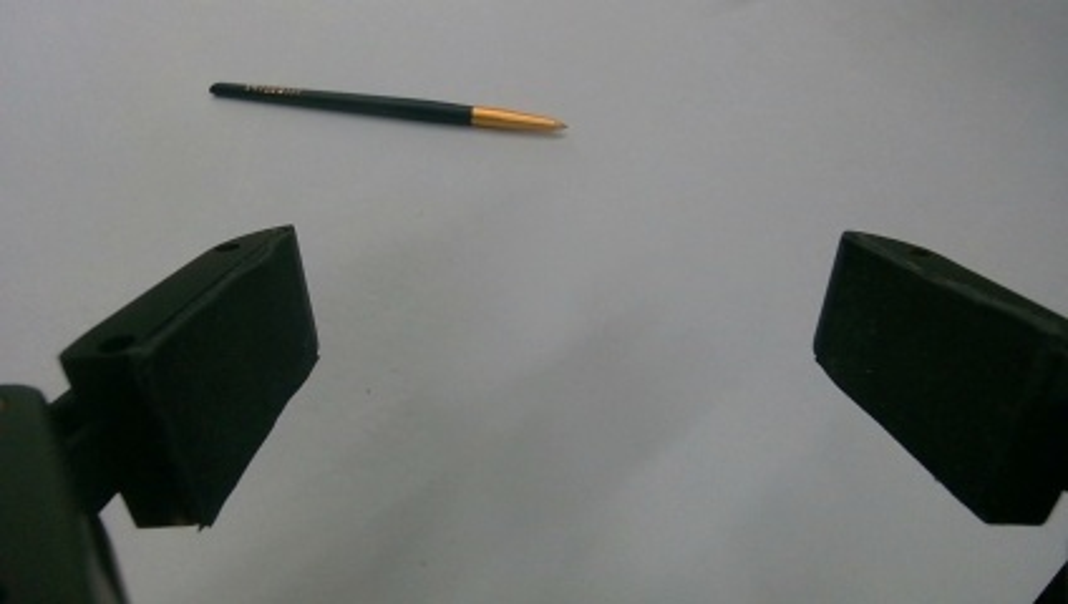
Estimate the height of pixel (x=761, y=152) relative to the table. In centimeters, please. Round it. roughly 0 centimeters
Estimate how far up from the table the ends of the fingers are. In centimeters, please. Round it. roughly 7 centimeters
